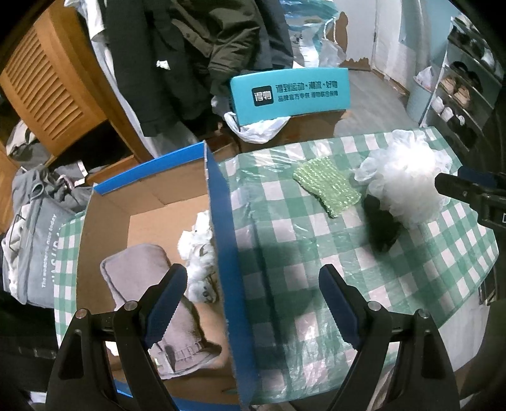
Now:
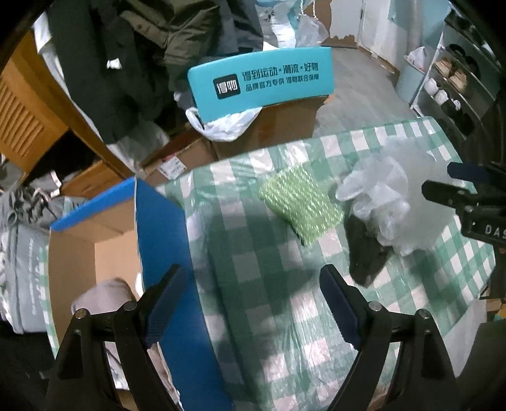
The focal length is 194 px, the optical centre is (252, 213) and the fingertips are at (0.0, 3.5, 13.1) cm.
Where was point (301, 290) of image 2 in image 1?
[329, 253]
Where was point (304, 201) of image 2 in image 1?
[330, 182]
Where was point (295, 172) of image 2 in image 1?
[322, 161]
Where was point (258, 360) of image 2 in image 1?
[293, 317]
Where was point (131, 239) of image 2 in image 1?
[172, 211]
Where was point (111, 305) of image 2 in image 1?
[148, 264]
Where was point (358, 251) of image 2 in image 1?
[375, 223]
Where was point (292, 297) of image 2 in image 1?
[322, 258]
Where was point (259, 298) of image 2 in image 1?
[294, 258]
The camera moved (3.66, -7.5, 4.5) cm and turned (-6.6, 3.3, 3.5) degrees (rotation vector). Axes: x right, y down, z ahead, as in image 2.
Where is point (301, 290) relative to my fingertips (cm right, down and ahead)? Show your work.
Match in image 1: (329, 253)
Lens distortion: small
Without the rotation = (329, 253) rotated by (6.6, -3.3, -3.5) degrees = (317, 225)
Disparity in y = 225 - 290 = -65 px
Pixels from centre = 225 - 213 = 12 px
Depth = (focal length · move down - pixels from centre · move ahead) / disparity = (194 · (-7.5) - 12 · 4.5) / (-65) = (-1455 - 54) / (-65) = -1509 / (-65) = 23.2 cm
Right of the camera ≈ 6.4 cm
Down from the camera ≈ 10.0 cm
From the fingertips = (right, down, depth) - fingertips = (6.4, 10.0, 23.2) - (0.0, 3.5, 13.1) = (6.4, 6.5, 10.1) cm
Would the fingertips close on that exact spot? no
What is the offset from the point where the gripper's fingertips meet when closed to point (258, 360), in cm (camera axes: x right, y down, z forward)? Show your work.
Match in image 1: (293, 317)
Lens distortion: too large to triangulate
Depth by eye ≈ 18.6 cm
Right of the camera ≈ 0.8 cm
Down from the camera ≈ 17.8 cm
From the fingertips = (right, down, depth) - fingertips = (0.8, 17.8, 18.6) - (0.0, 3.5, 13.1) = (0.8, 14.3, 5.5) cm
Would the fingertips close on that exact spot? no
